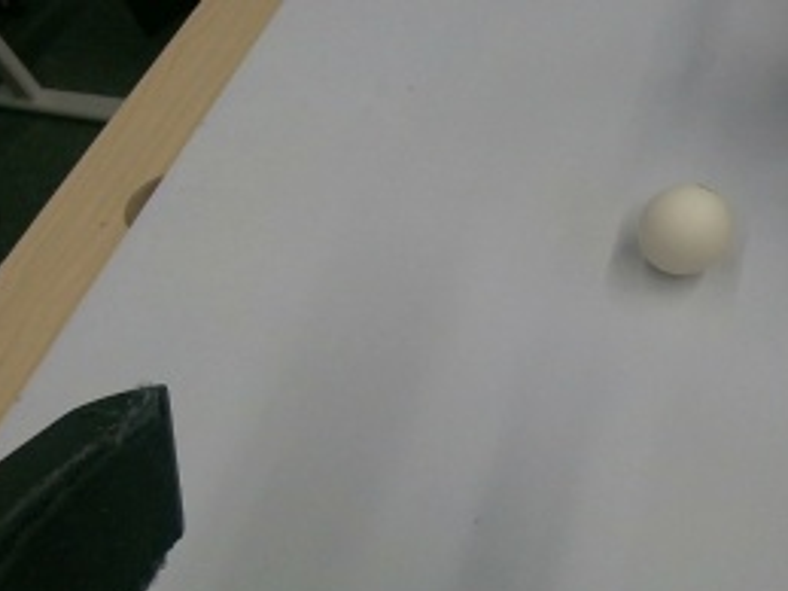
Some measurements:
Set the gripper width for the white ball at column 686, row 226: how wide is it (inches)? Tell me briefly.
Answer:
Maybe 1.5 inches.
How far back from the lens is the white ball at column 686, row 226 (inches)? Tell me briefly.
Answer:
10.9 inches, roughly.
